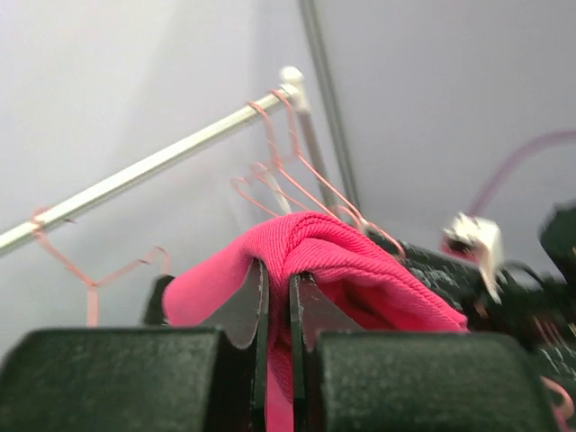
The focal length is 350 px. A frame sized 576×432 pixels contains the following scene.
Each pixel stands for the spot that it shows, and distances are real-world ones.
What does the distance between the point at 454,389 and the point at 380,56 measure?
0.85 m

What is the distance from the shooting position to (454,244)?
326 mm

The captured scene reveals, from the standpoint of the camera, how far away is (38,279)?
2.044 ft

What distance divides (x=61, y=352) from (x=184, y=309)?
0.482ft

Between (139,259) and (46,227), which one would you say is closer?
(46,227)

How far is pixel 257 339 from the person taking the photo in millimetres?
75

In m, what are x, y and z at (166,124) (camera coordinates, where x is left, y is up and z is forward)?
(0.241, 0.187, 0.689)

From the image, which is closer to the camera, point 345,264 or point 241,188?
point 345,264

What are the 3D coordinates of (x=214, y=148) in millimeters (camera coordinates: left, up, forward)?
(165, 155, 774)

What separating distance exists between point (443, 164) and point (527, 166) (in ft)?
0.57

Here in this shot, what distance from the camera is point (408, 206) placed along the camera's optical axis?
0.95m

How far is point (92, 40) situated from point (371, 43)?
55.1 centimetres

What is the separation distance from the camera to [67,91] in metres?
0.57

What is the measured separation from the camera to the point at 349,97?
89.9 centimetres

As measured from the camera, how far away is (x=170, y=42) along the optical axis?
0.65 metres

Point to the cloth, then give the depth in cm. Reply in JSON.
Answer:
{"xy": [360, 261], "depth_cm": 12.8}

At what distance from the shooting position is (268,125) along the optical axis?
0.85 metres

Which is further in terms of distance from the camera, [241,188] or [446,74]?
[241,188]
